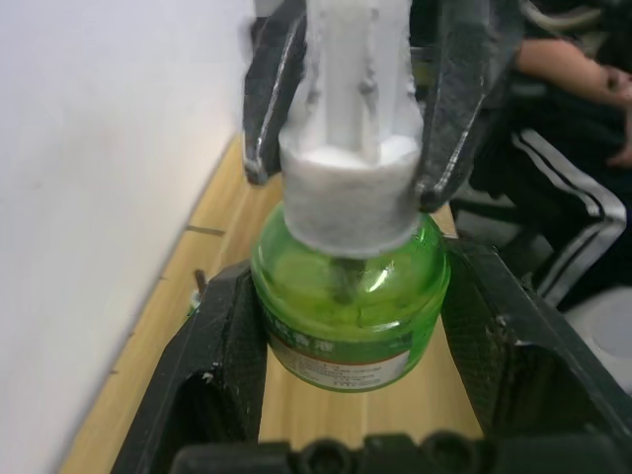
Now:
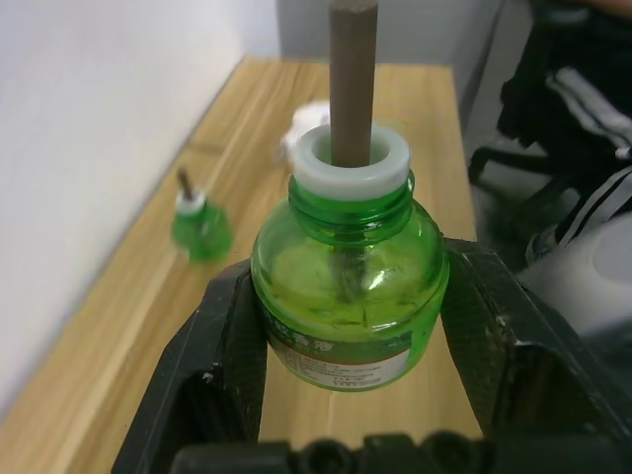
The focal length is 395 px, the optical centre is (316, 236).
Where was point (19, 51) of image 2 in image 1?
[40, 170]
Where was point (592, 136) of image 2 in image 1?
[561, 193]
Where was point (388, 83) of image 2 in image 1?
hidden
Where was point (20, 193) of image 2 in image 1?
[33, 304]
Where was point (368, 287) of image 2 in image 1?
moved
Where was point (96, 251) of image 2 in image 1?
[100, 347]
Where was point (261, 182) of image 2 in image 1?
hidden
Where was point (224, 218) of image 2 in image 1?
hidden
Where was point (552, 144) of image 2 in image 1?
[519, 197]
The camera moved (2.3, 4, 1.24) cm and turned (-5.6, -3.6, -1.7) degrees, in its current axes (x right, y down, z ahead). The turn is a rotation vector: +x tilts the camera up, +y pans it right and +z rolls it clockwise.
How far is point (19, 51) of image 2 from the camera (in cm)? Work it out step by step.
Match in image 1: (40, 170)
Lens distortion: small
Corrected for the turn = (40, 170) rotated by (5.6, 3.6, 1.7) degrees = (73, 125)
Disparity in y = 125 - 51 = 74 px
Pixels from centre = 125 - 236 = -111 px
Depth = (focal length × move down - pixels from centre × move ahead) / disparity = (395 × 4 - (-111) × 1.24) / 74 = (1580 - (-137.64)) / 74 = 1717.64 / 74 = 23.2 cm
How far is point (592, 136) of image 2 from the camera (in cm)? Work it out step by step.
Match in image 1: (561, 193)
Lens distortion: small
Corrected for the turn = (561, 193) rotated by (5.6, 3.6, 1.7) degrees = (603, 159)
Disparity in y = 159 - 136 = 23 px
Pixels from centre = 159 - 236 = -77 px
Depth = (focal length × move down - pixels from centre × move ahead) / disparity = (395 × 4 - (-77) × 1.24) / 23 = (1580 - (-95.48)) / 23 = 1675.48 / 23 = 72.8 cm
